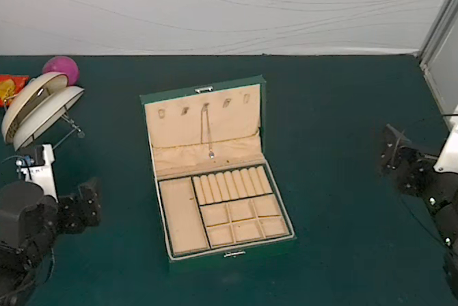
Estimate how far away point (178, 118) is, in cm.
92.7
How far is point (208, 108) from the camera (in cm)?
92.8
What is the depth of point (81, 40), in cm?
122.3
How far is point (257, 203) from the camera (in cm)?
93.7
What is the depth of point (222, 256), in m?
0.86
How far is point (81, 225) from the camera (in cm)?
75.0
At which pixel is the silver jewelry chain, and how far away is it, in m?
(212, 157), 0.965 m
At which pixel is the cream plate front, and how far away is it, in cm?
(63, 103), 91.4 cm
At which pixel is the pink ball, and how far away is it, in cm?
(64, 65), 114.5 cm
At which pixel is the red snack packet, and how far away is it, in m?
(3, 89), 1.148 m
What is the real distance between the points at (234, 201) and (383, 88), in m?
0.53
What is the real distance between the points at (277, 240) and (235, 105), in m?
0.25
